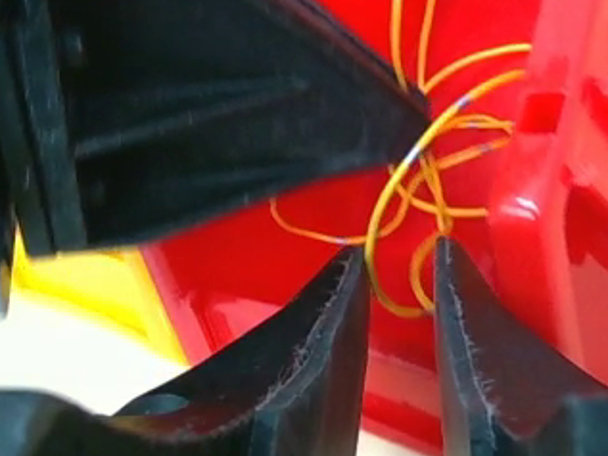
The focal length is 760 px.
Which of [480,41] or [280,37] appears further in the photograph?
[480,41]

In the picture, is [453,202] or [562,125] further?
[453,202]

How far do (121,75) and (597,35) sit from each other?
8.2 cm

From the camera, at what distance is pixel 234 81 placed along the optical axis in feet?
0.48

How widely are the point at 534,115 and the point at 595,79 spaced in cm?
1.1

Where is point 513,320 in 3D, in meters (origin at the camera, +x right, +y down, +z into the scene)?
(0.028, 0.012, 0.099)

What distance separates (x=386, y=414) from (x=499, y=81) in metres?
0.10

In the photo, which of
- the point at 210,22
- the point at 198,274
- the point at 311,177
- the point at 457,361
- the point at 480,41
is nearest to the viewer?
the point at 457,361

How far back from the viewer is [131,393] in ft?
0.90

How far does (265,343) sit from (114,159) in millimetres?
64

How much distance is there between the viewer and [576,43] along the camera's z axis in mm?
110

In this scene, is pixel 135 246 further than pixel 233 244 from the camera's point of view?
No

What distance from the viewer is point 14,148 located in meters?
0.13

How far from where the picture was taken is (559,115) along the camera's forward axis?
108 mm

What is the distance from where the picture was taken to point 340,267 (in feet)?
0.43

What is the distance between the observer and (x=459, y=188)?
8.09 inches

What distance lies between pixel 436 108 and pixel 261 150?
8.2cm

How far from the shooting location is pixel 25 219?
0.14 metres

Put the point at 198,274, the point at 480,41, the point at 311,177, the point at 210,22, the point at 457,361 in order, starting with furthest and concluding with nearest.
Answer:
the point at 480,41 → the point at 198,274 → the point at 311,177 → the point at 210,22 → the point at 457,361

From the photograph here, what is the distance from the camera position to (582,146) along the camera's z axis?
109mm

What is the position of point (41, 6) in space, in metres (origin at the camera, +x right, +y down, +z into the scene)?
(-0.039, -0.033, 0.118)

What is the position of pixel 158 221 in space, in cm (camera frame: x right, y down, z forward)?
(-2.7, -0.2, 15.0)

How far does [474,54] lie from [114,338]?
16.7cm
